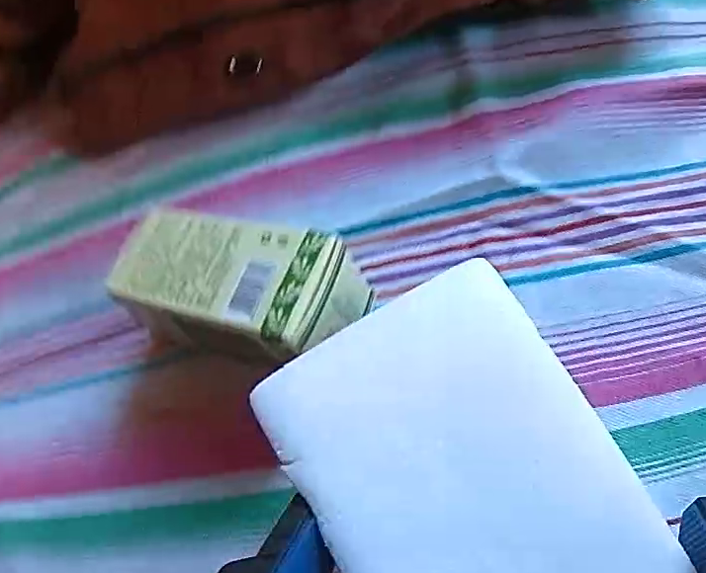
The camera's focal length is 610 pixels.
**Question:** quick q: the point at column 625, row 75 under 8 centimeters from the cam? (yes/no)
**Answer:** no

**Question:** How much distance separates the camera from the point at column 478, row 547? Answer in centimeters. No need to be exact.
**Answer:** 10 centimeters or so.

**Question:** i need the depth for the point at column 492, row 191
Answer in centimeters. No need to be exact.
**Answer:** Its depth is about 18 centimeters.

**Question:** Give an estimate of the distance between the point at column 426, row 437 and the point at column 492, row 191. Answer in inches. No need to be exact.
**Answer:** Approximately 4 inches.

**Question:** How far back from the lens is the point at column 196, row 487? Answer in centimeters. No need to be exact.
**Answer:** About 16 centimeters.

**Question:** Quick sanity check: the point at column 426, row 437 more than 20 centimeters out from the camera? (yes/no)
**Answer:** no

